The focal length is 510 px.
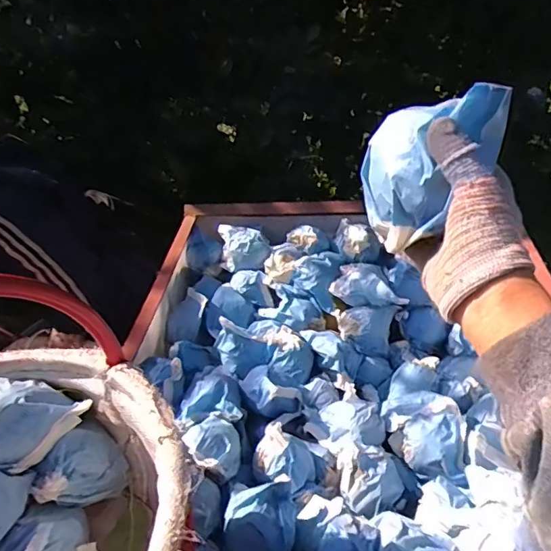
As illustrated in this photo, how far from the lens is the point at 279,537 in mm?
646

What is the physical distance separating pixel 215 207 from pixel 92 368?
2.909 ft

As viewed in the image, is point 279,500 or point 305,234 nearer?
point 279,500

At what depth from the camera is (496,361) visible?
283mm

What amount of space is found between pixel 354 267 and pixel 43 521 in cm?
76.2

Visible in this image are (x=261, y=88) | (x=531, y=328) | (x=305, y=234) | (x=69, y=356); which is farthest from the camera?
(x=261, y=88)

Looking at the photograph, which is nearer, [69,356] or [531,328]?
[531,328]

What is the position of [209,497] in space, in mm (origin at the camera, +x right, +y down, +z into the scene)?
(-93, 316, 718)

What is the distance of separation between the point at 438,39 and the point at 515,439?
2033mm

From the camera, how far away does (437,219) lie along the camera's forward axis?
34.5 cm

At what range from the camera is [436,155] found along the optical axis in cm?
32.8

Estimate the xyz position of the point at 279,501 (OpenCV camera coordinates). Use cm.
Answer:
(0.6, 30.2, 67.4)

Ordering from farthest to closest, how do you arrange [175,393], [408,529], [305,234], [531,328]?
[305,234], [175,393], [408,529], [531,328]

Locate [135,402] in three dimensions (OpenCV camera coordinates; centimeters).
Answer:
(-14.5, 13.1, 52.7)

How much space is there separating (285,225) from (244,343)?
471 mm

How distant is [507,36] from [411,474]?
1.77m

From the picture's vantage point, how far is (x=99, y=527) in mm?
588

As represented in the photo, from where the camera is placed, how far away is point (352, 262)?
3.724 feet

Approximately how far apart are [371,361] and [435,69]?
4.706ft

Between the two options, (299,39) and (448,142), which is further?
(299,39)

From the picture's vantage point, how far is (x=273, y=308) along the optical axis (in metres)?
1.11

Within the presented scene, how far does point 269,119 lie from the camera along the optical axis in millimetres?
1776

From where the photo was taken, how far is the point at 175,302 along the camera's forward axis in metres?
1.21
